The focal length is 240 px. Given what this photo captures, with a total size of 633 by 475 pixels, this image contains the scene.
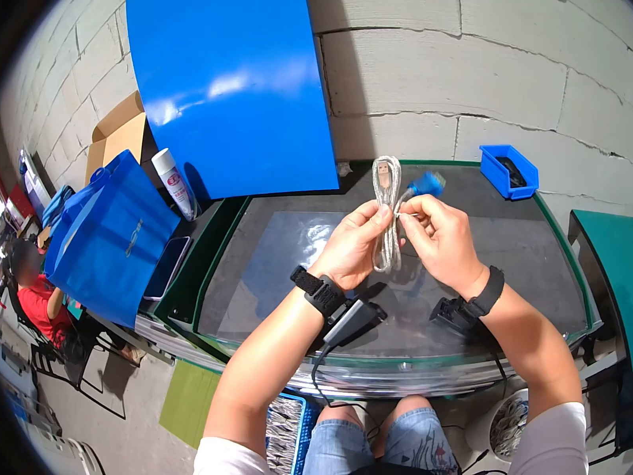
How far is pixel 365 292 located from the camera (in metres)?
0.346

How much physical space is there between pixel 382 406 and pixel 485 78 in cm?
119.7

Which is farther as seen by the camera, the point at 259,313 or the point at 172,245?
the point at 172,245

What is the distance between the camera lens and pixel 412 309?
30.7cm

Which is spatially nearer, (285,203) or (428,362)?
(428,362)

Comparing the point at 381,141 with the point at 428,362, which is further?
the point at 381,141

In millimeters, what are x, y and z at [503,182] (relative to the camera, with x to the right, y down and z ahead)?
(393, -120, 395)

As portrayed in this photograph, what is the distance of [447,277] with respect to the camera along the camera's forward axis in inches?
9.19

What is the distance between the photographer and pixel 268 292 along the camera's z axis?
38.4 centimetres

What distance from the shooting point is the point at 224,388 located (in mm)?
245

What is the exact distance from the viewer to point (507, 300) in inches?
8.07

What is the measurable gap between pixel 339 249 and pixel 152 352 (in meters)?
1.783

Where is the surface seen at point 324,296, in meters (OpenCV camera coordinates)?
(0.008, 0.064, 0.260)

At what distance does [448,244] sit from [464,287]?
0.055m

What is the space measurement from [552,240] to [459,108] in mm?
359

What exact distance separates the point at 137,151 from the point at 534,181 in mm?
992

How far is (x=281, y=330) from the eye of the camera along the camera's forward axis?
26.0 centimetres

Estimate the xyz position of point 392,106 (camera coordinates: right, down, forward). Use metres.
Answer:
(0.165, -0.298, 0.473)

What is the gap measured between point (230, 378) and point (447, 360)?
272 mm

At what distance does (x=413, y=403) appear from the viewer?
508mm

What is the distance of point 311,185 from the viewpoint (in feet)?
1.630
